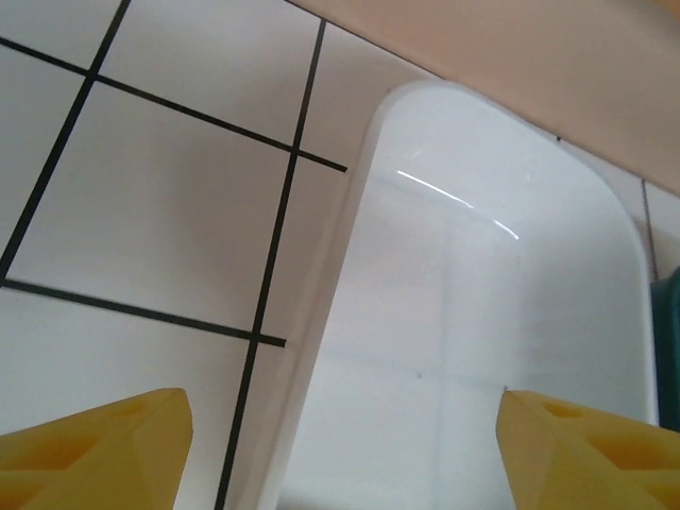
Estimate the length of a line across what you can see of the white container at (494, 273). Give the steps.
Actual size ~ 18.2 cm
Opposite edges: (308, 284), (655, 390)
Apparent size = sqrt((655 - 308)**2 + (390 - 284)**2) = 363 px
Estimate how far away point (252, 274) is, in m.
0.195
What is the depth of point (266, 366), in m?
0.186
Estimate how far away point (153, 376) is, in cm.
16.7
